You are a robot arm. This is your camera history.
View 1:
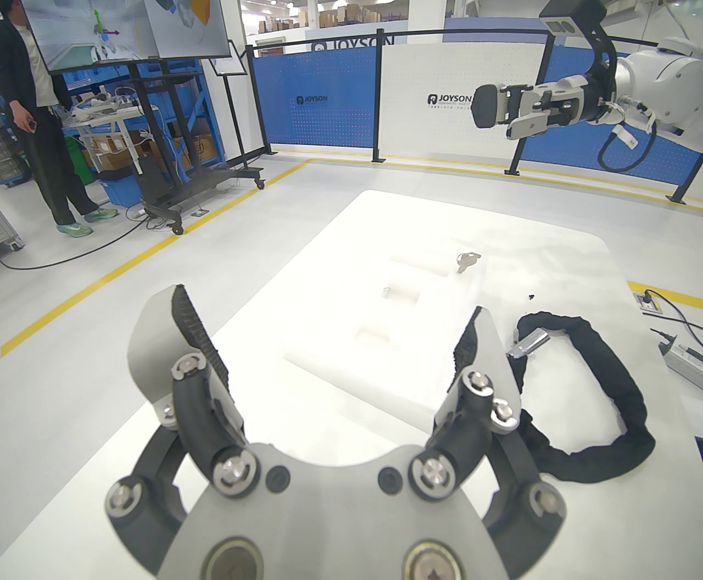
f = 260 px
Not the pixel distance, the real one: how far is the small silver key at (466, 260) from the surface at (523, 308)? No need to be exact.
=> They're about 0.1 meters apart.
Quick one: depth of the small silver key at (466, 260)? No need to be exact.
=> Depth: 0.4 meters.
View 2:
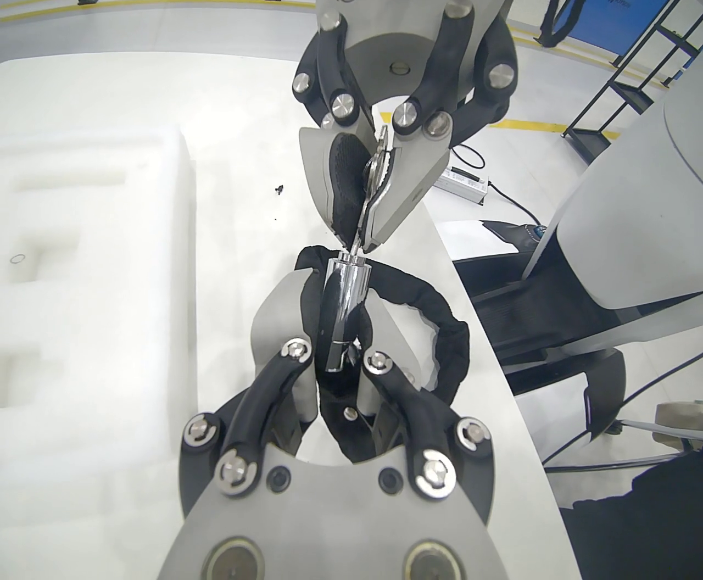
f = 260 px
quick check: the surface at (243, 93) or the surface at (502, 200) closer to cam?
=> The surface at (243, 93) is closer to the camera.
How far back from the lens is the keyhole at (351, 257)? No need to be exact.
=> About 0.1 meters from the camera.
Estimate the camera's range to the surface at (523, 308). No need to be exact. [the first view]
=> It's 0.4 meters away.
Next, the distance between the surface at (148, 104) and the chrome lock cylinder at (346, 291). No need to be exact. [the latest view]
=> I'd say 0.4 meters.
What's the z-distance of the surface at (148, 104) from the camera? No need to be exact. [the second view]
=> 0.3 meters.
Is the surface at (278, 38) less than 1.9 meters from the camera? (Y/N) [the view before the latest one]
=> N
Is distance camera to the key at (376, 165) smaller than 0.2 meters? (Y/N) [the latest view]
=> Y
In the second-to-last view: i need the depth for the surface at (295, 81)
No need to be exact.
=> Roughly 2.9 meters from the viewpoint.
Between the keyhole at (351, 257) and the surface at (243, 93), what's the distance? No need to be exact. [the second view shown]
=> That's roughly 0.4 meters.
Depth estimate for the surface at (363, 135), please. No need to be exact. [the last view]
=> 0.1 meters or so.
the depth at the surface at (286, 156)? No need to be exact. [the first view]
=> I'd estimate 3.4 meters.
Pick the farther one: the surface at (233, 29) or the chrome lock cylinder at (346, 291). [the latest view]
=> I think the surface at (233, 29).
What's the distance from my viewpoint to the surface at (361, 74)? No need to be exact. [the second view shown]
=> Somewhere near 0.1 meters.
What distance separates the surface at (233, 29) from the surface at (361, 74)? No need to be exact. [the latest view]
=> Just about 2.4 meters.
